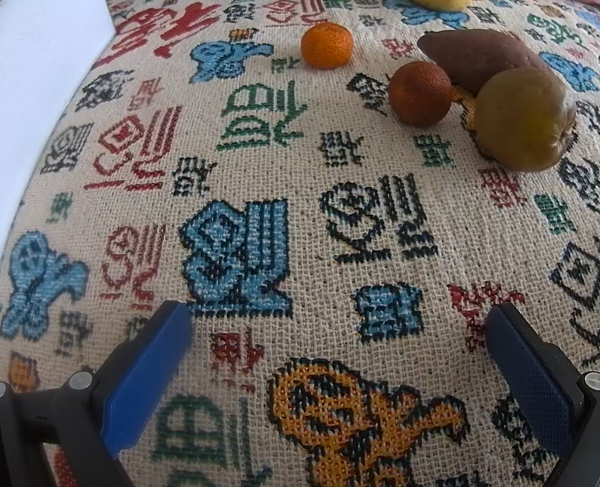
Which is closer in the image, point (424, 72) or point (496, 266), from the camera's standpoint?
point (496, 266)

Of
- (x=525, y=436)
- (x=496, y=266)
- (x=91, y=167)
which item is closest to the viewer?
(x=525, y=436)

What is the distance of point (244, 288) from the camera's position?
0.406 feet

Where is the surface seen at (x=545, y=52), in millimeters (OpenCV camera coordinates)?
(193, -148, 197)

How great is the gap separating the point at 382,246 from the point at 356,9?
0.220 metres

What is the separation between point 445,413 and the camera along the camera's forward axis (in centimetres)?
9.4

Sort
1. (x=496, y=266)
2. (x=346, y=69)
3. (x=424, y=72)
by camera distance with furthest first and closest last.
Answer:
(x=346, y=69), (x=424, y=72), (x=496, y=266)

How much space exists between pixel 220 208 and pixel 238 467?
3.88 inches

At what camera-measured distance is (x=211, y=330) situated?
0.116 m

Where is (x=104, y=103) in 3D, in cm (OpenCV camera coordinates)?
(-13.4, -8.9, 19.6)

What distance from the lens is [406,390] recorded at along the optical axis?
0.100m

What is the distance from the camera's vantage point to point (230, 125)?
0.170 metres

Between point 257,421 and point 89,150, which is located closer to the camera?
point 257,421

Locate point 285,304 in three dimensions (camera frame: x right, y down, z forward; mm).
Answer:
(-5, 21, 119)

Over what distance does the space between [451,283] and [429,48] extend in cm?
13.9

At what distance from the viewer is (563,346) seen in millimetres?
97

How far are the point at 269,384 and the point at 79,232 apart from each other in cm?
11.2

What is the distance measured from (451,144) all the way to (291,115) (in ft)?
0.267

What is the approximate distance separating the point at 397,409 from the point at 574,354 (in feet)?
0.226

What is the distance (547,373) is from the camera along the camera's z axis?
0.064m

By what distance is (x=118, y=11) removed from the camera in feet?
1.000

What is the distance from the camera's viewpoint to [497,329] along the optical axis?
0.094 metres
